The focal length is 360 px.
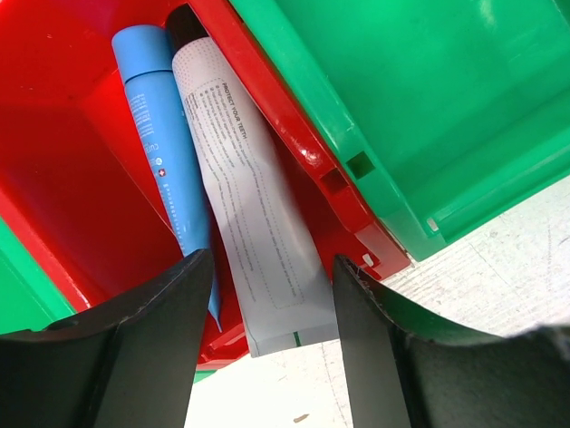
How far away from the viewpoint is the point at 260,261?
15.2cm

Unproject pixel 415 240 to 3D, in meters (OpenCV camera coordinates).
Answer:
(0.051, 0.010, 0.139)

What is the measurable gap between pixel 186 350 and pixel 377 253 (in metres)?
0.079

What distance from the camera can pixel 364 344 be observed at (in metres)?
0.089

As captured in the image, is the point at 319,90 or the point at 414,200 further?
the point at 414,200

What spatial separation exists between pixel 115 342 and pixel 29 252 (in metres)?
0.107

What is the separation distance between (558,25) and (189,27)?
0.159m

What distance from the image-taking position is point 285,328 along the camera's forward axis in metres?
0.152

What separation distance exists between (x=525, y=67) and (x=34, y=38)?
20.8 cm

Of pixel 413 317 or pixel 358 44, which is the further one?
pixel 358 44

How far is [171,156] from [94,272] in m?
0.062

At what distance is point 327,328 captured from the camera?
0.149 meters

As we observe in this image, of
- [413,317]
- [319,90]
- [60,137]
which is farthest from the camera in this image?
[60,137]

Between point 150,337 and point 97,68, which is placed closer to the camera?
point 150,337

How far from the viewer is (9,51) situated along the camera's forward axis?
0.449 ft

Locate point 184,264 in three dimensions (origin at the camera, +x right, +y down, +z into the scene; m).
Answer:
(-0.035, 0.018, 0.124)

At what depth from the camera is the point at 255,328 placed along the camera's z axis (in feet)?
0.514

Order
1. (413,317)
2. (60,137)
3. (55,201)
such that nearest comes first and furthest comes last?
(413,317) → (55,201) → (60,137)

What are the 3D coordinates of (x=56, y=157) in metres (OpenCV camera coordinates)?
(-0.110, -0.027, 0.169)

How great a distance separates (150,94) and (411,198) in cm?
13.0

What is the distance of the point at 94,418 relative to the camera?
0.064 m

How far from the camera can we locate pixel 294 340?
5.99 inches

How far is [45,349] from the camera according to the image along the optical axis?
0.047m
